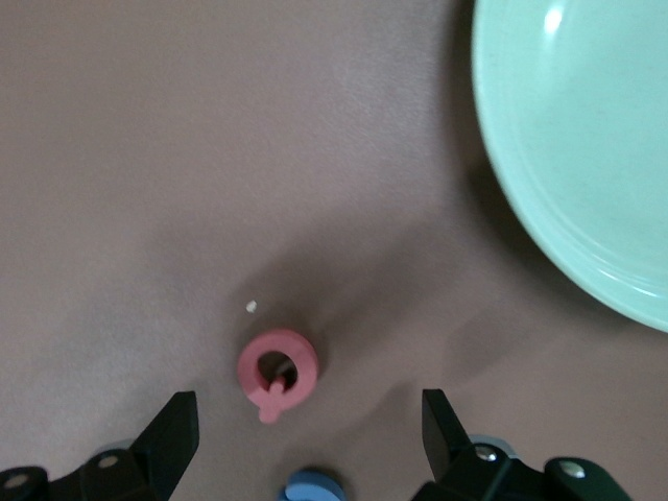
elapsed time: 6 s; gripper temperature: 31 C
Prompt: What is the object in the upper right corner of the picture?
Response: A mint green plate

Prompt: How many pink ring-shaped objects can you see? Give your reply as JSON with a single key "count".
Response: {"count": 1}

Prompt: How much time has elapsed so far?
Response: 6 s

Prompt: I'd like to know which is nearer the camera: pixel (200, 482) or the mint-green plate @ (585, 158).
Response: mint-green plate @ (585, 158)

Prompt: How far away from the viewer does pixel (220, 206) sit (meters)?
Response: 0.164

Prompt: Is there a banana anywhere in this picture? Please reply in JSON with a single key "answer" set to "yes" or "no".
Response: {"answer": "no"}

